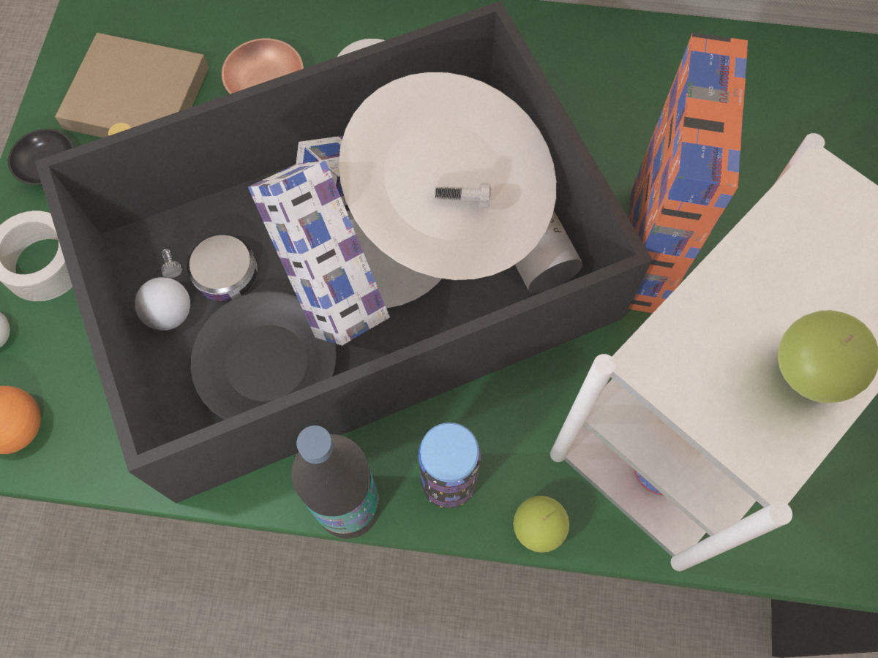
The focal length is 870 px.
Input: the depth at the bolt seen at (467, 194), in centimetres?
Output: 102.9 centimetres
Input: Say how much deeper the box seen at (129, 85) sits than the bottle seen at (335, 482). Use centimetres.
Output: 40.6 centimetres
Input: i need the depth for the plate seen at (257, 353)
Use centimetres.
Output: 109.8 centimetres
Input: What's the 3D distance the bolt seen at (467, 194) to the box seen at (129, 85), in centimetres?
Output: 54.1 centimetres
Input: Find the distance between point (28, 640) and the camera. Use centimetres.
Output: 174.6 centimetres
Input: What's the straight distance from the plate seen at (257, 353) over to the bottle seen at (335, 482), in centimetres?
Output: 32.9 centimetres
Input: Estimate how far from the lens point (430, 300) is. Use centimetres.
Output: 112.9 centimetres
